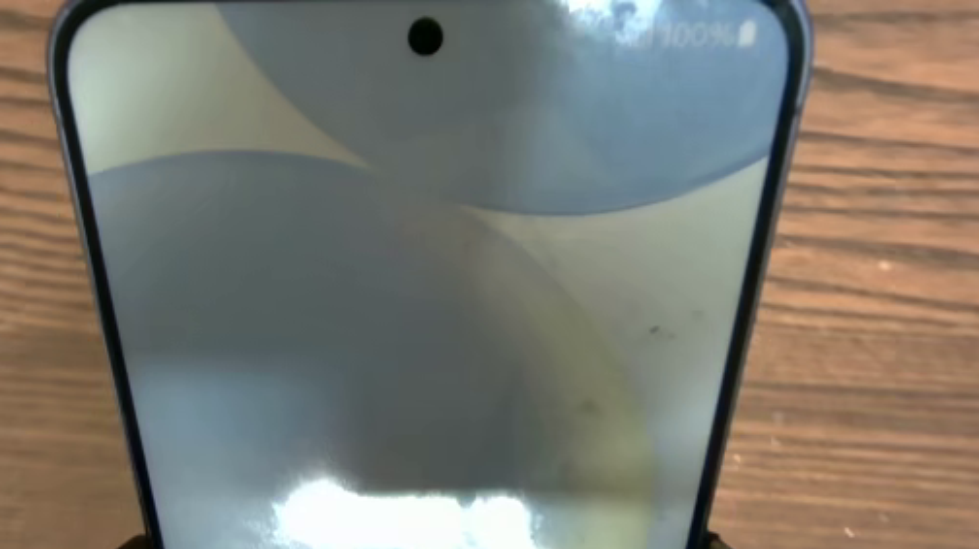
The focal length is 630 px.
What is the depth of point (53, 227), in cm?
13.8
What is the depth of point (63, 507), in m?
0.17
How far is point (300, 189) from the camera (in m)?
0.07
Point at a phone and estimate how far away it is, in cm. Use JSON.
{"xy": [426, 200], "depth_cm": 6.9}
